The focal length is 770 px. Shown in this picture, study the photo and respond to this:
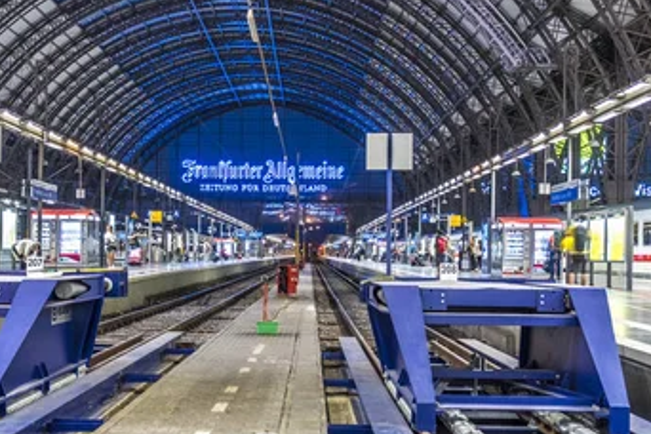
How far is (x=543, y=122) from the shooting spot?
118 ft

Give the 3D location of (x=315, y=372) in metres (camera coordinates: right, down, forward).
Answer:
(-0.14, 1.96, 9.63)

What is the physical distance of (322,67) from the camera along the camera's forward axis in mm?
55502

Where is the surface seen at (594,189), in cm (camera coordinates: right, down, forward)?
(1226, -122, 3638)

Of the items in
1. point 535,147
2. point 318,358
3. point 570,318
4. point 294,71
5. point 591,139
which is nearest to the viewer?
point 570,318

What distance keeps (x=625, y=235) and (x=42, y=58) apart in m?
34.6

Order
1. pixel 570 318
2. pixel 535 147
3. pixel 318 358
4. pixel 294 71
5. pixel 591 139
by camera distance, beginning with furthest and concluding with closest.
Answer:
pixel 294 71
pixel 591 139
pixel 535 147
pixel 318 358
pixel 570 318

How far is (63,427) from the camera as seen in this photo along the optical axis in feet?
20.3

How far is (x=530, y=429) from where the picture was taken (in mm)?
6909

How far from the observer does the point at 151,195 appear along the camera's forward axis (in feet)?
255

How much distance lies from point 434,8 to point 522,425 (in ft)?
108

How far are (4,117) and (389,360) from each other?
15.5 meters

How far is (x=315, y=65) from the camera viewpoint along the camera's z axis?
55908 millimetres

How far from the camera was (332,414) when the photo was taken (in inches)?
333

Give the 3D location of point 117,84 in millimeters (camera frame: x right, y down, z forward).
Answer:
(-14831, -9391, 54055)

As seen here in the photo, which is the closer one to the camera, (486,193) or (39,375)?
(39,375)

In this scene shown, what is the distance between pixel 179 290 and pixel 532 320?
29.5 meters

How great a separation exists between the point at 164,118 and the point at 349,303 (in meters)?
43.4

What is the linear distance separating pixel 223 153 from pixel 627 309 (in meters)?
58.3

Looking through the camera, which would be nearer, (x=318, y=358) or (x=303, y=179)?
(x=318, y=358)

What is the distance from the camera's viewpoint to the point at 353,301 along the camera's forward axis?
2954 cm

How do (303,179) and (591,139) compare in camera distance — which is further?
(303,179)

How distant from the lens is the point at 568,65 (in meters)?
32.7
